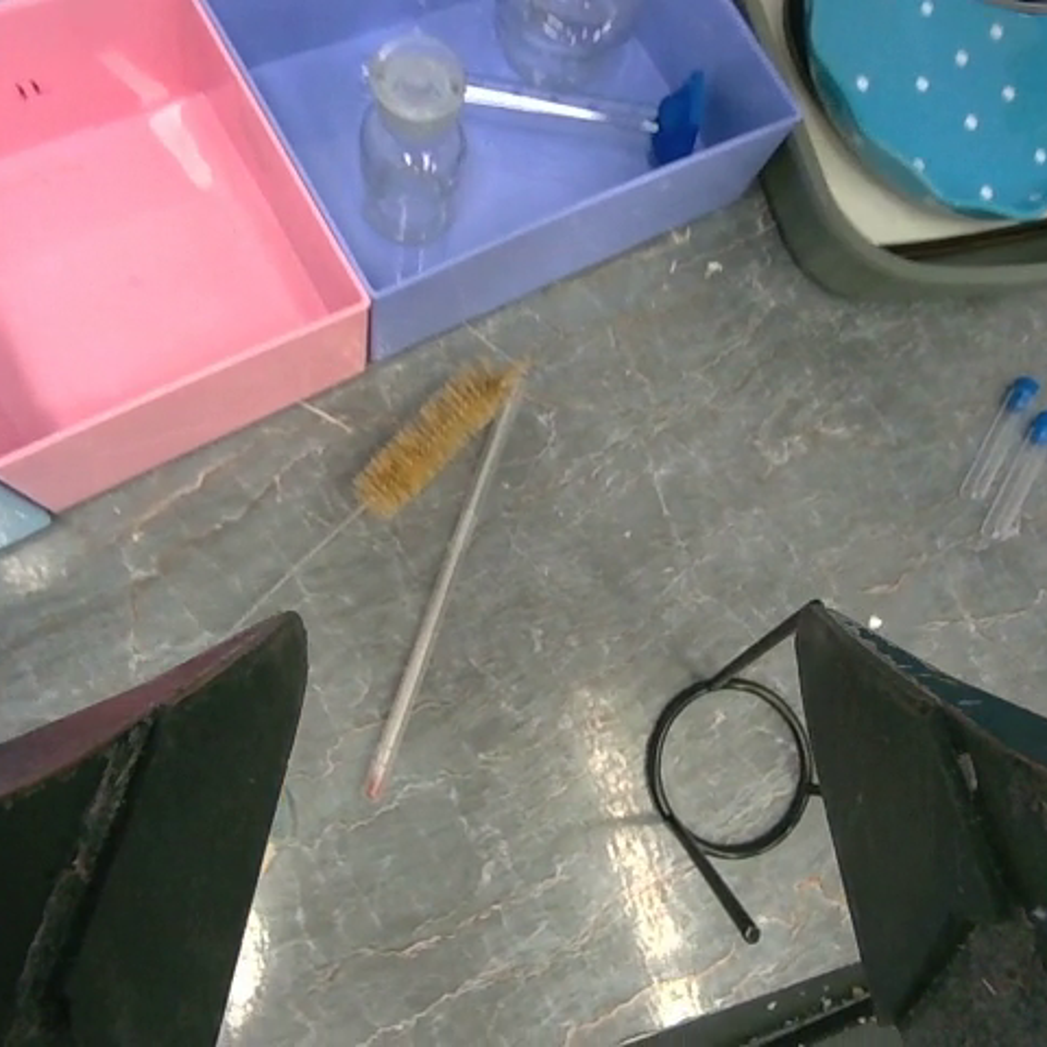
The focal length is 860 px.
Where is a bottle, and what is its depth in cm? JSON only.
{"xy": [413, 136], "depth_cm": 34.4}
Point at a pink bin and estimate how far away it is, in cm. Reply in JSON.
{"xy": [118, 278], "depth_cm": 38.0}
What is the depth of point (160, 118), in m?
0.399
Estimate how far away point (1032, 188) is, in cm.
45.2
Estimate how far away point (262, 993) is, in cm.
34.0
